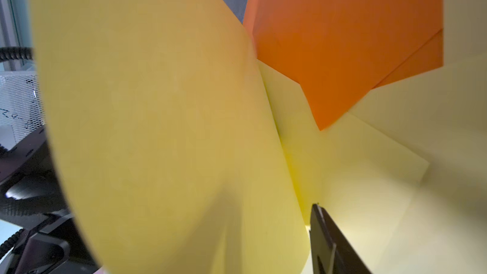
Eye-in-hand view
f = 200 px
How much up or down, in tool terms, separates the jaws' aim from the top orange sheet located at (345, 7)?
8.6 cm up

Forward gap along the gripper's pointing direction between gripper tips and the top orange sheet located at (345, 7)?
About 7.2 cm

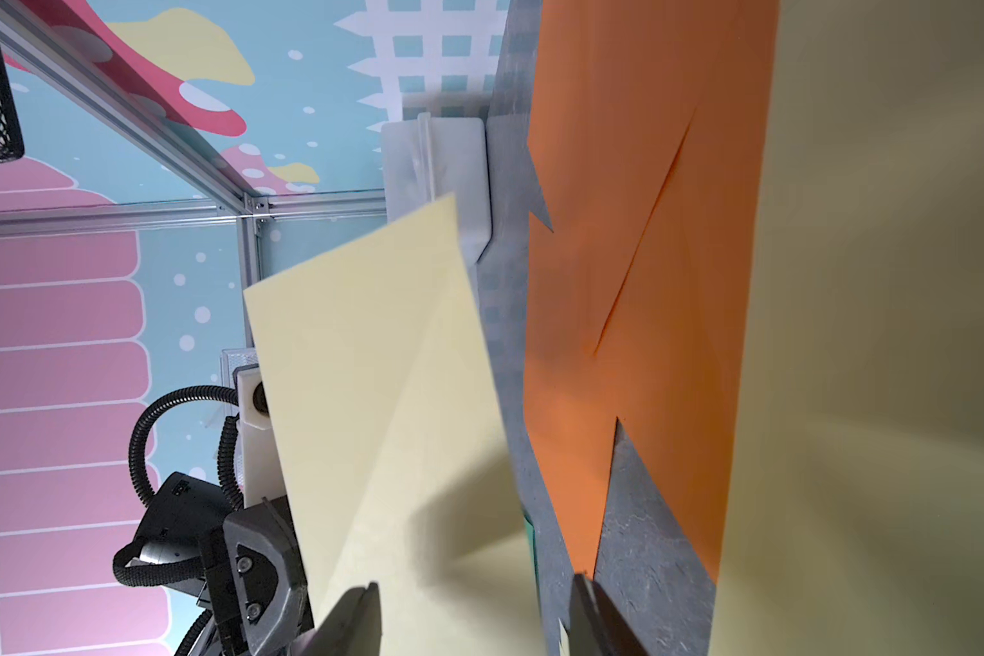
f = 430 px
How much up or down, in tool terms, separates the jaws' aim from the top orange sheet located at (655, 73)?
10.7 cm up

Forward gap along the gripper's pointing direction between gripper tips and the top orange sheet located at (655, 73)?
About 10.9 cm

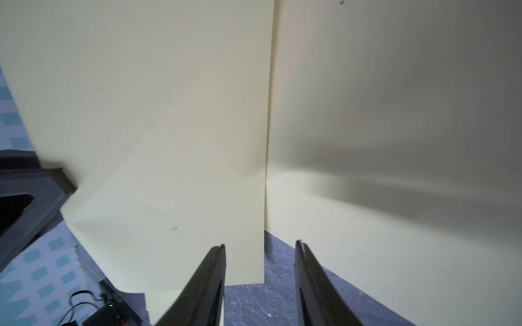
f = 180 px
How much up or down, in tool terms, separates the jaws' aim from the pale yellow sheet located at (138, 82)?
7.7 cm up

Forward gap along the gripper's pointing direction between gripper tips and the pale yellow sheet located at (138, 82)?
About 5.1 cm

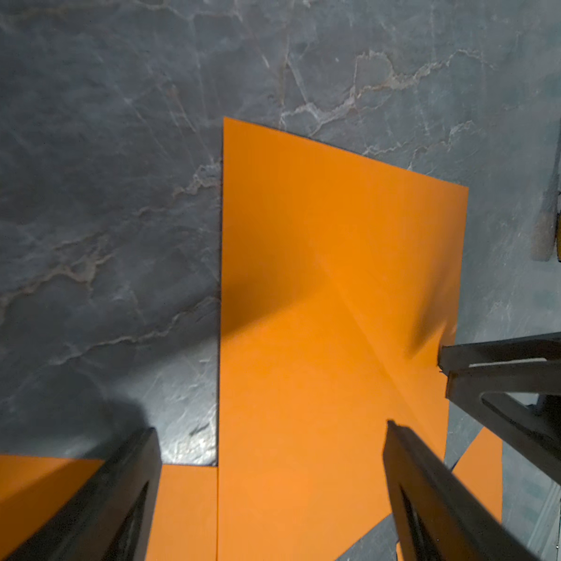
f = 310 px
How much up or down, in tool terms, separates the jaws' aim from the top orange sheet located at (342, 230)?
3.9 cm up

Forward gap along the gripper's pointing direction between gripper tips and the top orange sheet located at (342, 230)?
About 7.4 cm

